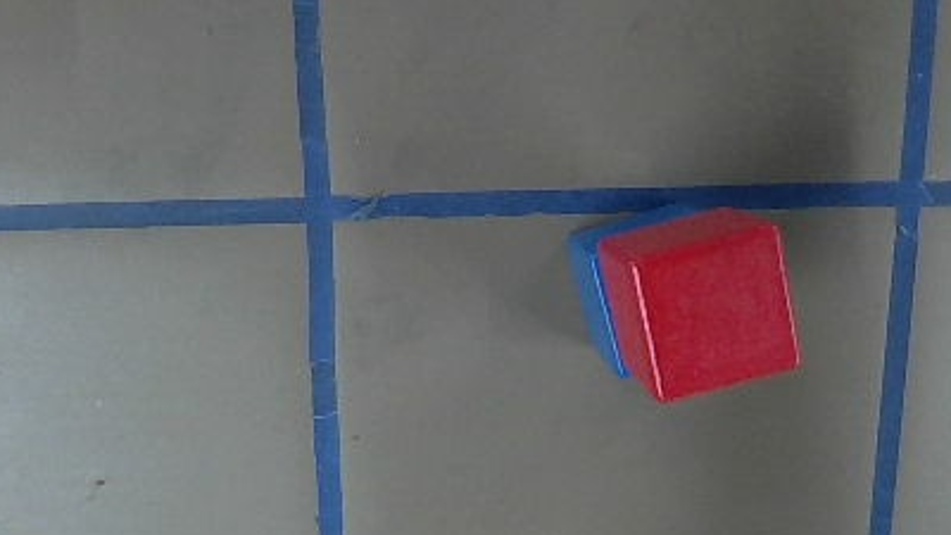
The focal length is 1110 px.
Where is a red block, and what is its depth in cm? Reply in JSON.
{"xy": [700, 298], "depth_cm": 35.1}
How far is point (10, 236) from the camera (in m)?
0.429
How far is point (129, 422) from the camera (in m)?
0.450
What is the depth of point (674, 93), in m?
0.431
